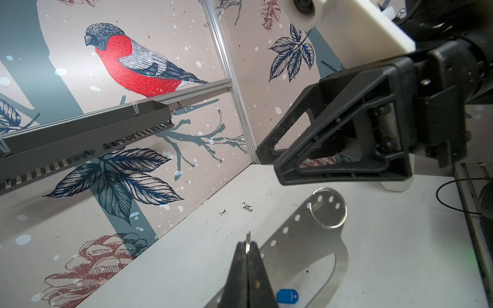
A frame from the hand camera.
[request] move needed by the fingertips to reach the blue-tagged key located at column 288, row 296, gripper frame
[reply] right 8.1 centimeters; down 27.7 centimeters; forward 10.8 centimeters
